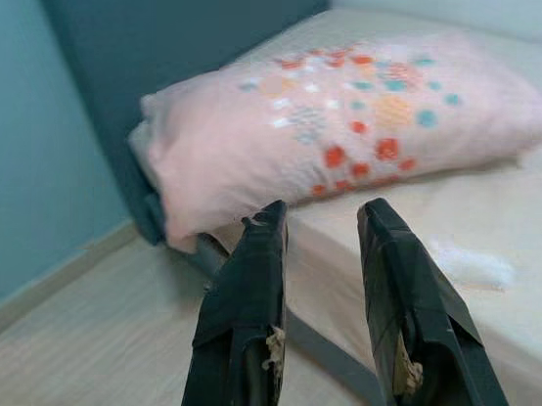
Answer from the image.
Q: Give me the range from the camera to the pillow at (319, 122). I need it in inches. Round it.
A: 22 in
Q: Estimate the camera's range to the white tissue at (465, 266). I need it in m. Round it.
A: 0.50 m
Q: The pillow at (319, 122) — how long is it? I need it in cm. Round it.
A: 57 cm
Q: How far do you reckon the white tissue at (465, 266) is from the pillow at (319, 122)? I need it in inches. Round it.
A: 10 in
